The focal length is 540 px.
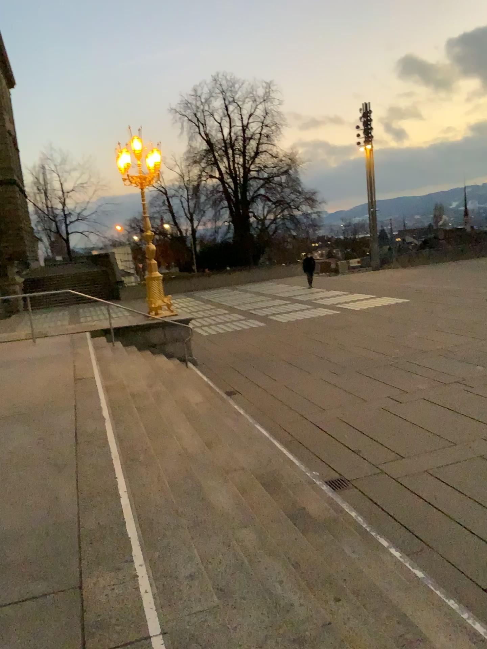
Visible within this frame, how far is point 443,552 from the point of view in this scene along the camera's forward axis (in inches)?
175

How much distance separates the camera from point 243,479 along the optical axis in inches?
192

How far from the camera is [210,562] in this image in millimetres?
3229

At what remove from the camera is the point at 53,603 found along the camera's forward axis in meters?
2.57

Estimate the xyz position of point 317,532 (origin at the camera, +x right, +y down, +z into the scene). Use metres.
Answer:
(0.59, 1.71, 4.29)

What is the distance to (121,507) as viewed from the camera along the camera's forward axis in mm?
3520

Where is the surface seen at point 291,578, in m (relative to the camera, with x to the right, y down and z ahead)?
(0.31, 1.63, 3.37)

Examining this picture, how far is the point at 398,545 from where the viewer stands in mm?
4531

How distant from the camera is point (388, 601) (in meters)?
3.43

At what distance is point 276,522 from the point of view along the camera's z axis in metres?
4.20

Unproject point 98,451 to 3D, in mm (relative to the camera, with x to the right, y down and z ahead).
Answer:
(-1177, 1099, 4426)

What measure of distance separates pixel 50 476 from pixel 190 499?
1.06 m

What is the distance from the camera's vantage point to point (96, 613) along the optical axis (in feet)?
8.12

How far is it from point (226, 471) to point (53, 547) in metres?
2.05
